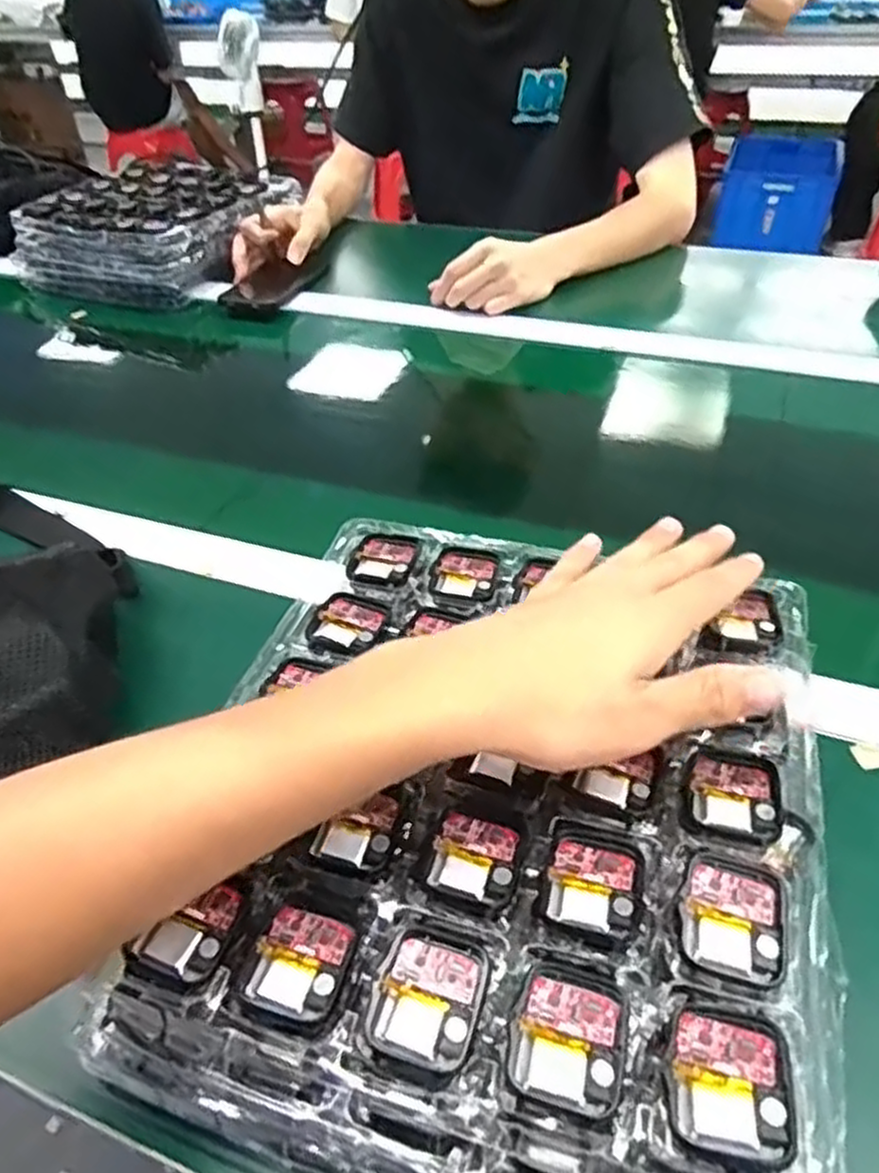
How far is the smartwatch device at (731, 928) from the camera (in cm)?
27.8
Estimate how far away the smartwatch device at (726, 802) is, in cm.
31.9
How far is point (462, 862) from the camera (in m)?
0.303
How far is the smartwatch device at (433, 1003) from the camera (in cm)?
26.8
